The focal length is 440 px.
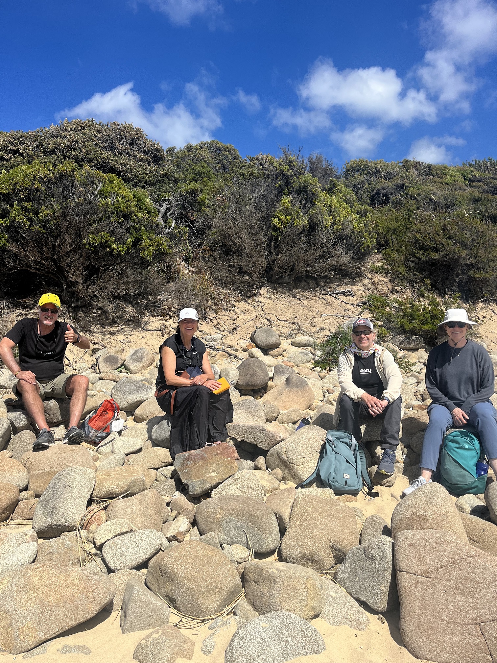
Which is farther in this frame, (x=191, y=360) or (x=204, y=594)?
(x=191, y=360)

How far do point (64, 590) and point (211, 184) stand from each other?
410 inches

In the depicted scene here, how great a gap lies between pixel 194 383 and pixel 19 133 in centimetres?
993

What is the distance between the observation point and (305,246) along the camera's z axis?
9172mm

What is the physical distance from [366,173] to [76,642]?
2297cm

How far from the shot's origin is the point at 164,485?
3.71m

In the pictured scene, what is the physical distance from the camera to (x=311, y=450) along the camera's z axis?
3.98 m

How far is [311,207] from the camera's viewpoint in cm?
965

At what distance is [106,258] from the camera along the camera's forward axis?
7355 millimetres

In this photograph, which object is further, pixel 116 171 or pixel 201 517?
pixel 116 171

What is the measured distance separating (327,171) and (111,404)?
422 inches

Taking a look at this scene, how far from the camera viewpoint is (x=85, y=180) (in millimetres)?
7391

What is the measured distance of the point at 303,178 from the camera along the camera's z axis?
9.70 m

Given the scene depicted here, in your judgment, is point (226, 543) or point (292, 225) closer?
point (226, 543)

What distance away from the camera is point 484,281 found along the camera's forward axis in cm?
965

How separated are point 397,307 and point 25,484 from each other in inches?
288

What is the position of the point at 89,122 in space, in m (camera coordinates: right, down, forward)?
(-4.46, -5.87, 12.23)

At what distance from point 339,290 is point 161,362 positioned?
20.0ft

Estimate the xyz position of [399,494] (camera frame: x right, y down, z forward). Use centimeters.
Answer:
(132, 142, 380)

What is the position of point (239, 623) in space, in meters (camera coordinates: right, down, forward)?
(-0.05, 1.65, 2.46)

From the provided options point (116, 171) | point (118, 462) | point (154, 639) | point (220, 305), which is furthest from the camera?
point (116, 171)

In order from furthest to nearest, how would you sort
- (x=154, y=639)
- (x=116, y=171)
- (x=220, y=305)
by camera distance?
(x=116, y=171), (x=220, y=305), (x=154, y=639)

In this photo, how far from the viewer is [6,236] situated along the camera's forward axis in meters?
6.52
